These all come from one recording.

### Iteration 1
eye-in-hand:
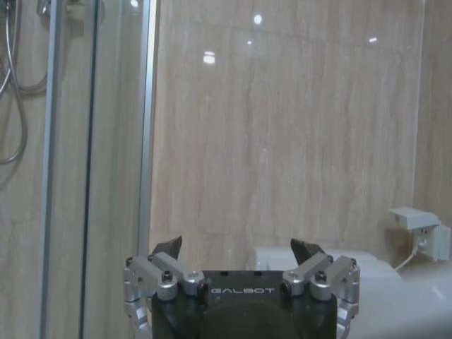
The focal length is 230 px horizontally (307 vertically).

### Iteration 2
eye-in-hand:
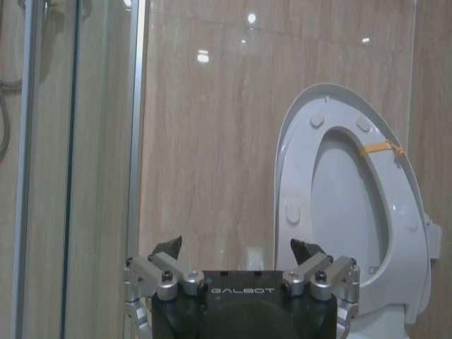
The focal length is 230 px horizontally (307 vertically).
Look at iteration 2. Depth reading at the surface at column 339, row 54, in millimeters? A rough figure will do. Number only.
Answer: 907
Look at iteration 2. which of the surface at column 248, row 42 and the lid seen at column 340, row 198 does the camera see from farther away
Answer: surface at column 248, row 42
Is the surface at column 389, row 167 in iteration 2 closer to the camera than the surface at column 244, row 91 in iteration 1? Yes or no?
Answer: yes
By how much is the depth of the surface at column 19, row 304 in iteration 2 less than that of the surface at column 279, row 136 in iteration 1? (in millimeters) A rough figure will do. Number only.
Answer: 531
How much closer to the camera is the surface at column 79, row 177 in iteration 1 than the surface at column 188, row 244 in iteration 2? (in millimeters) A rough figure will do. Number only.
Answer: 379
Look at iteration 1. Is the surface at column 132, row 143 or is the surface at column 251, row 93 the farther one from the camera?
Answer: surface at column 251, row 93
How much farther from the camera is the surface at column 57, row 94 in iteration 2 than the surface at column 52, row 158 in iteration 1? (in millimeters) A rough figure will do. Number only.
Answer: 388
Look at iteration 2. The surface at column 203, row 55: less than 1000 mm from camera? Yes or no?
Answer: yes
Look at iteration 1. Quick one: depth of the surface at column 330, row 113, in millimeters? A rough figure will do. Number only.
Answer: 896
